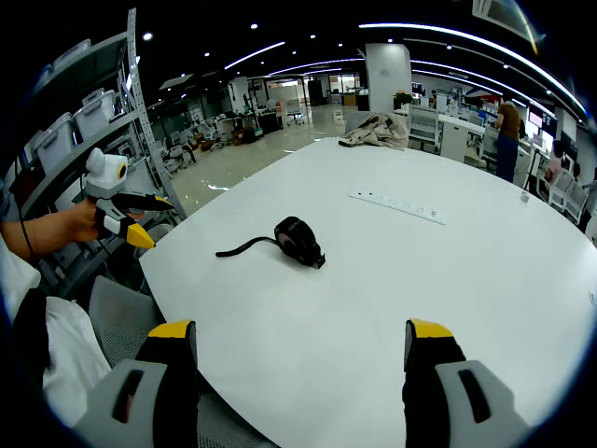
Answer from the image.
Say how much deeper the surface at <277, 73> sits than the surface at <238, 202>.
a: 699.4 cm
b: 425.4 cm
c: 157.4 cm
d: 258.7 cm
b
Give an estimate of the distance between the surface at <238, 202> and the surface at <277, 73>.
a: 346.9 cm
b: 182.0 cm
c: 661.4 cm
d: 1260.8 cm
c
Would you say the surface at <385, 330> lies more than 10 cm from where the camera is?
a: Yes
b: No
a
How far back from the lens is the surface at <384, 98>?
a: 200.5 cm
b: 408.9 cm
b
camera to the surface at <430, 94> distance pls
a: 136.1 cm
b: 385.5 cm
c: 80.8 cm
d: 229.0 cm
b
